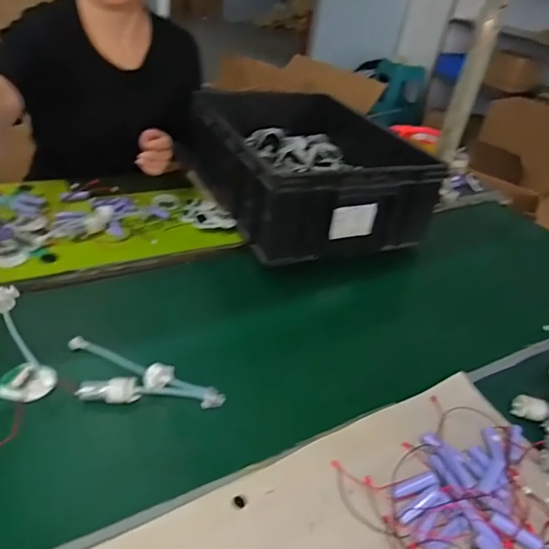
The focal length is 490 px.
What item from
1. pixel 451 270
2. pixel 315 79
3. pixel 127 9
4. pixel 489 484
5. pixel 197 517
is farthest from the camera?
pixel 315 79

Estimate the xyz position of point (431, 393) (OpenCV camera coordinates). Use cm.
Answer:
(20.6, 15.7, 64.4)

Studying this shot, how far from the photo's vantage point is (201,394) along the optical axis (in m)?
0.587

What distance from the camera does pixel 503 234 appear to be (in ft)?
4.231

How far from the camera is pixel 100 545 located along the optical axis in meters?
0.423

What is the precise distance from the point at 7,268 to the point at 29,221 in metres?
0.112

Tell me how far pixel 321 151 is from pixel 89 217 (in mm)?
569

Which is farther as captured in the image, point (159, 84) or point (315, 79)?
point (315, 79)

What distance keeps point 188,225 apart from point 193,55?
1.518 ft

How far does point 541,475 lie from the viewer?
22.22 inches

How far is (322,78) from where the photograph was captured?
2.580 metres

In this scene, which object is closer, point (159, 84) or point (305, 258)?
point (305, 258)

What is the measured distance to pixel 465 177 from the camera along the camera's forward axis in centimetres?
132.8

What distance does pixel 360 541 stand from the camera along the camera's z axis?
471 mm

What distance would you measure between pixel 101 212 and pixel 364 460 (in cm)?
61.0

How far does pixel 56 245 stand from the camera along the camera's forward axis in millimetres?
814

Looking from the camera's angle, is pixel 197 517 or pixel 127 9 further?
pixel 127 9

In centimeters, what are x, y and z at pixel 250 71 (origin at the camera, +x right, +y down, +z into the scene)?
(-12.7, -105.7, 255.0)

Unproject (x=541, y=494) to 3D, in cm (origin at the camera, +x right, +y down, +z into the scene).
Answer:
(29.7, 24.5, 54.6)

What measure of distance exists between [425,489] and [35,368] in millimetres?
453

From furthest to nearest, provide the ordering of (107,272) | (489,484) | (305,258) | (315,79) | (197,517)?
(315,79)
(305,258)
(107,272)
(489,484)
(197,517)

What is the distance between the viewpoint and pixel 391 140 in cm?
104.3

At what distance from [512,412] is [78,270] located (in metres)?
0.666
